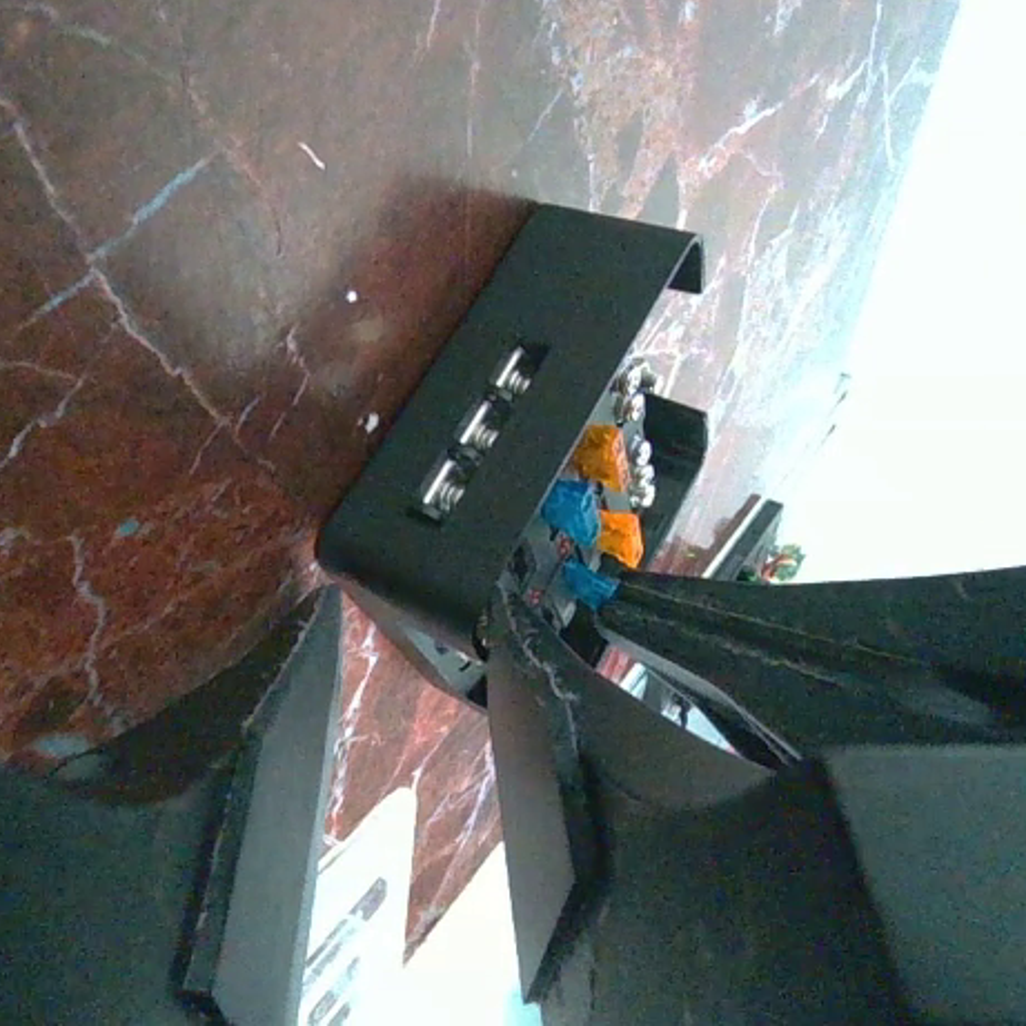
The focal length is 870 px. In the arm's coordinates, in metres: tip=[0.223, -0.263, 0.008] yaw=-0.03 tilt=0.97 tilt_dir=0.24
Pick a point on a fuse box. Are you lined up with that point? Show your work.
Fuse box: at (470, 437)
Spot straight below the gripper: (380, 599)
Offset right in the picture: about 0.021 m
Offset up in the picture: about 0.023 m
Picture right, in the arm's axes = (cos(yaw), sin(yaw)) = (cos(-0.03), sin(-0.03)) = (1.000, -0.030)
Picture up, in the arm's axes = (-sin(yaw), cos(yaw)) = (0.030, 1.000)
Move = offset right * picture right + offset up * picture up = 0.021 * (1.000, -0.030) + 0.023 * (0.030, 1.000) = (0.022, 0.022) m
Target = tip + move = (0.223, -0.263) + (0.022, 0.022) = (0.245, -0.241) m
Length of the move = sqrt(0.022^2 + 0.022^2) = 0.031 m
Lined up (within 0.02 m)? 0.031 >= 0.02, so no
